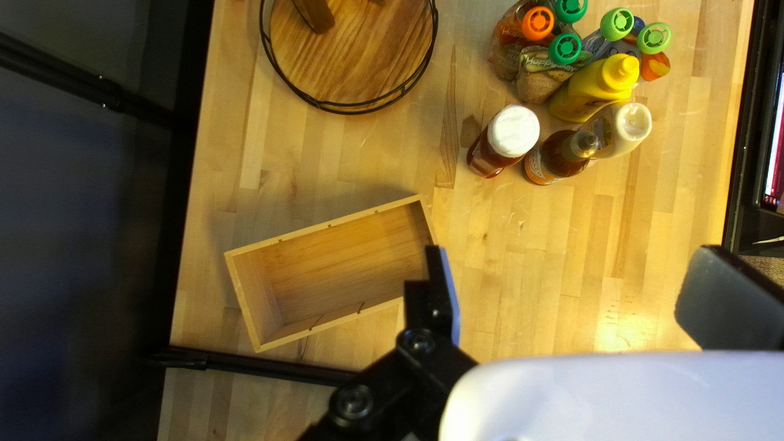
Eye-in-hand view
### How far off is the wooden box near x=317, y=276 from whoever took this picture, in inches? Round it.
24in

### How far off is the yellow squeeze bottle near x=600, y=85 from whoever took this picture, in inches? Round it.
19in

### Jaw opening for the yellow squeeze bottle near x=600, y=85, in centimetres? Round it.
5cm

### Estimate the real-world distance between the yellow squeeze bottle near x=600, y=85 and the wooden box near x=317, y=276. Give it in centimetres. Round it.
43cm

